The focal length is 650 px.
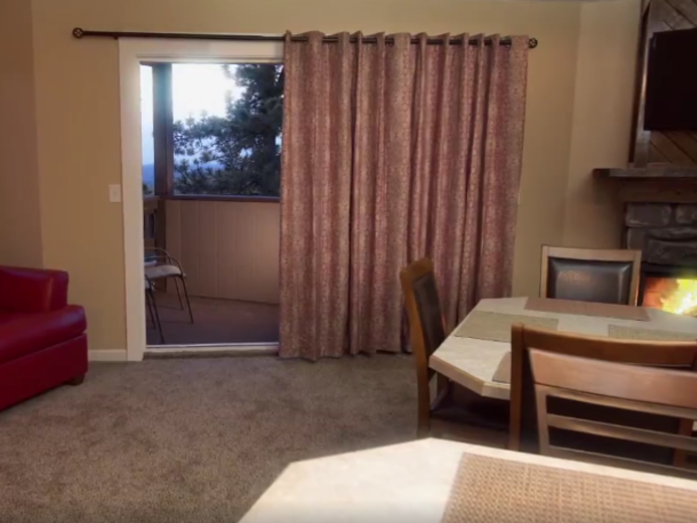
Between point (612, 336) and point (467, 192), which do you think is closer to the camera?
point (612, 336)

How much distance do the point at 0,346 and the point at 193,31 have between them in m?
2.14

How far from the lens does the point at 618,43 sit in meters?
4.14

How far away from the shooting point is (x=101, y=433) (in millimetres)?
3073

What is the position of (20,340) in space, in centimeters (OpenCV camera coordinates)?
(-166, 40, 330)

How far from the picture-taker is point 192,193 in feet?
20.0

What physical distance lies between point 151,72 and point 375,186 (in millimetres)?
2924

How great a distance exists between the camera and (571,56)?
165 inches

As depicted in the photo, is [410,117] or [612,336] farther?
[410,117]

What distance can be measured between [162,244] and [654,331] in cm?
477

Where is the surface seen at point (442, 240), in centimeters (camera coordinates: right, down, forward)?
(61, -13, 420)

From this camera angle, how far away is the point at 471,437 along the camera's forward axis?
2.20 meters

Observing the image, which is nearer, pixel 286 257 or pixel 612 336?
pixel 612 336

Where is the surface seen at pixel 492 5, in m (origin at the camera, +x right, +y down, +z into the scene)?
(0.91, -1.62, 4.11)

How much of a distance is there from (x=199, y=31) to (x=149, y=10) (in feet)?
1.05

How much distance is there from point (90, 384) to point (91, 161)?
137cm

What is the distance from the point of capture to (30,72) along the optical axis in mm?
3939

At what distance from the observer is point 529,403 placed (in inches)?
65.0

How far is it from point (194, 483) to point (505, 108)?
2840mm

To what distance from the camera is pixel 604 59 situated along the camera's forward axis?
13.7ft

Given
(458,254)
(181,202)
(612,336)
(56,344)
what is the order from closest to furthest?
(612,336)
(56,344)
(458,254)
(181,202)

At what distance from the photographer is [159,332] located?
4.98 metres

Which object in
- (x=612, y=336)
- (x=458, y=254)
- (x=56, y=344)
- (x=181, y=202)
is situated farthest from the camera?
(x=181, y=202)
